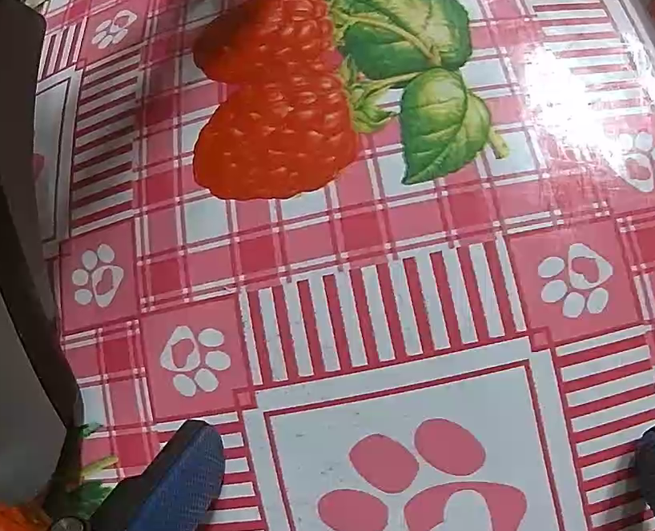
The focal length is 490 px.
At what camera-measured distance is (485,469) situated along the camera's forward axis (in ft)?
0.335

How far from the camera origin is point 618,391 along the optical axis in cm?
9.9

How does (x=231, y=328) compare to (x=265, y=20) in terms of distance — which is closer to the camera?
(x=231, y=328)

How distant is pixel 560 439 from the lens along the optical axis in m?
0.100

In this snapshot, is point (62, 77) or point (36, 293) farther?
point (62, 77)

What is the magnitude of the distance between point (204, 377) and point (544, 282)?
0.087 meters

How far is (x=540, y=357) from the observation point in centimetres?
10.5

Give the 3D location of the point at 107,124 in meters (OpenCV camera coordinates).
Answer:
(-0.073, -0.045, 0.145)

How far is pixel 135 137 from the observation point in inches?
5.55

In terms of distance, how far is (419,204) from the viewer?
0.393 feet

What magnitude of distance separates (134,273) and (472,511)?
0.349ft

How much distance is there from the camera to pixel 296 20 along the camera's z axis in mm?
141

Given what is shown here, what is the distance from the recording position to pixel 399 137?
125 millimetres

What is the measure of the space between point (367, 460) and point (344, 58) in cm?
10.8

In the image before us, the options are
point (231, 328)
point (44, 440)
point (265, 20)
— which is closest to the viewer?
point (44, 440)

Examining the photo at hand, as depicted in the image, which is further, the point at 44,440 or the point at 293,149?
the point at 293,149

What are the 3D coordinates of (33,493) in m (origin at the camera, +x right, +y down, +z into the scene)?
(-0.072, 0.051, 0.092)

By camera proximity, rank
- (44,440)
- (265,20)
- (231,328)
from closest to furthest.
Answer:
(44,440)
(231,328)
(265,20)

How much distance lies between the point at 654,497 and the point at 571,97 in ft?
0.349

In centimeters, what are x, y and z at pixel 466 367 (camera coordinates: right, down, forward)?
(3.2, 2.4, 10.9)

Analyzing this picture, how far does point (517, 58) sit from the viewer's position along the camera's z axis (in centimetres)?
12.4

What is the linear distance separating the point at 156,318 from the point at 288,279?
0.125 ft

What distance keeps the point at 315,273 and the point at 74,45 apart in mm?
137
